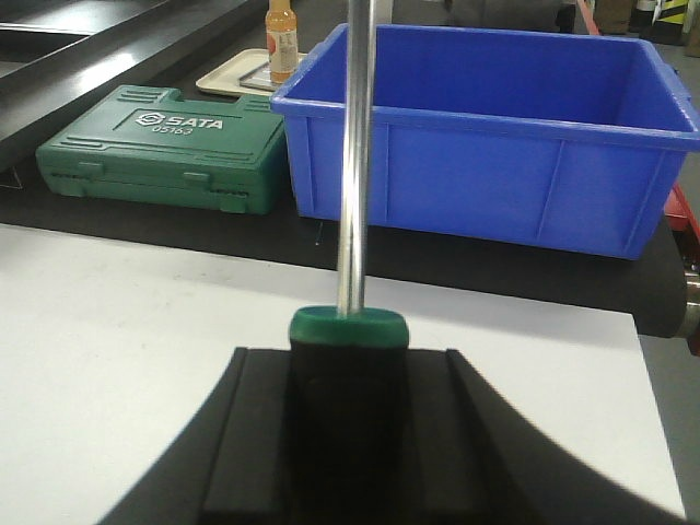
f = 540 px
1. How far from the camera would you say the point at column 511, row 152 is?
618 millimeters
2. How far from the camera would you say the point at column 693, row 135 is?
555 millimeters
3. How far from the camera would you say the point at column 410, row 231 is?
726 millimeters
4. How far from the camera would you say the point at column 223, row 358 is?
600 millimeters
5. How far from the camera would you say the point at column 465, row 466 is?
87 millimeters
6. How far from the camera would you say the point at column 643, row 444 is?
510 millimeters
